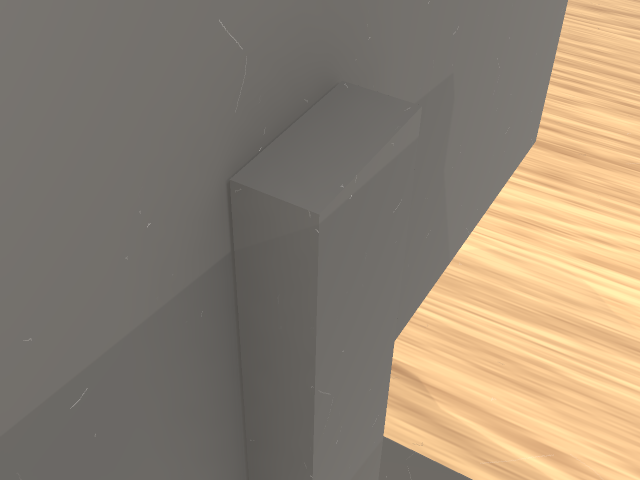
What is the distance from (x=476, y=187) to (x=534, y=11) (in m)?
0.091

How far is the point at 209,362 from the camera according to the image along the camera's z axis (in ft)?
0.747

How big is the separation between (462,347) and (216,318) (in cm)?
33.6

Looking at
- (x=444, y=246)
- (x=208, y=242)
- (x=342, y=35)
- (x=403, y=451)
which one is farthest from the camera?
(x=403, y=451)

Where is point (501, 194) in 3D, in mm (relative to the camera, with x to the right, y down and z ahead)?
(143, -36, 655)

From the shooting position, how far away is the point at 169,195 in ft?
0.595

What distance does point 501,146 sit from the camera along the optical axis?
0.445 metres

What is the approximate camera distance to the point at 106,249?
168 mm

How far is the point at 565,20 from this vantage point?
88.7 cm

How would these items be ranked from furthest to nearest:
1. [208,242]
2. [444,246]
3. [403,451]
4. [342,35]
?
[403,451]
[444,246]
[342,35]
[208,242]

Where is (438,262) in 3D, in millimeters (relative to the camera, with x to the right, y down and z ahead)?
(59, 11, 414)

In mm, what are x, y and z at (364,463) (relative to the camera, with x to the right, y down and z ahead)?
(17, 84, 313)

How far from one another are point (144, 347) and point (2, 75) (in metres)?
0.084

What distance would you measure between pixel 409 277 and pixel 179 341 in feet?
0.604

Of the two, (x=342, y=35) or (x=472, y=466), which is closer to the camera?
(x=342, y=35)

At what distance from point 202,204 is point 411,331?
365 millimetres

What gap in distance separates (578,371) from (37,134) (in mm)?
445

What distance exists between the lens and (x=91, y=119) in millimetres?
150

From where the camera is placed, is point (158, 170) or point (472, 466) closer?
point (158, 170)

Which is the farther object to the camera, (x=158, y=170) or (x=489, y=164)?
(x=489, y=164)

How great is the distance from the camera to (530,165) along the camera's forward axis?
0.686 meters

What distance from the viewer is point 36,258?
0.151 metres

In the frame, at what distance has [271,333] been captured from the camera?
8.91 inches
